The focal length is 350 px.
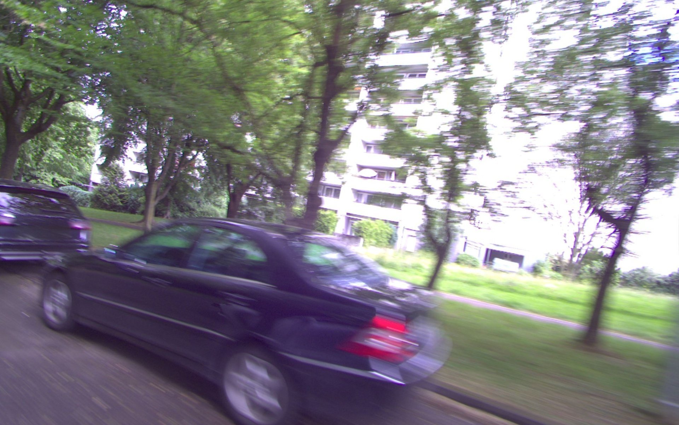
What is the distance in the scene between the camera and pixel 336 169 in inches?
427

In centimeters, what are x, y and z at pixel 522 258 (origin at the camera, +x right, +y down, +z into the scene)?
(2357, 453, 4529)

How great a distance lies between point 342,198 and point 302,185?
85.5 ft

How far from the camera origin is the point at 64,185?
4254cm

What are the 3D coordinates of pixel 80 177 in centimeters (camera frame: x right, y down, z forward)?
(-3808, -627, 5095)

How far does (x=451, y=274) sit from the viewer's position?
580 inches

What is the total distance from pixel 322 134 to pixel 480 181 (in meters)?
4.31

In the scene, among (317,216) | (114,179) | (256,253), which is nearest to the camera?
(256,253)

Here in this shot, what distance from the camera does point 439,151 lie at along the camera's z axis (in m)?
8.95

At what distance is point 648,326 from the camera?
966 cm

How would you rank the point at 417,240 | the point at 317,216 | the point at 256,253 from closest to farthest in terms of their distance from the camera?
1. the point at 256,253
2. the point at 317,216
3. the point at 417,240

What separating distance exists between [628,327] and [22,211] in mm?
13673

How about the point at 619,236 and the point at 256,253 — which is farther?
the point at 619,236

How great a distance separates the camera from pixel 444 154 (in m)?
8.20

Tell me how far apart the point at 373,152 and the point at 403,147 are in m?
32.1

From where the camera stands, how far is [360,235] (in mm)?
27898

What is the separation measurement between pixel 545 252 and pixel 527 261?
2.16 m

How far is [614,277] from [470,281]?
26.6ft

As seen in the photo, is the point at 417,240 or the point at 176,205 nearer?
the point at 417,240

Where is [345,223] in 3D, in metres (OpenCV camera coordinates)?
(0.51, 0.12, 38.42)

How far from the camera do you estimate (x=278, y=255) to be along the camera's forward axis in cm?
267

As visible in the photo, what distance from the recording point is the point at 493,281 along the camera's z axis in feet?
45.9

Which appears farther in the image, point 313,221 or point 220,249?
point 313,221
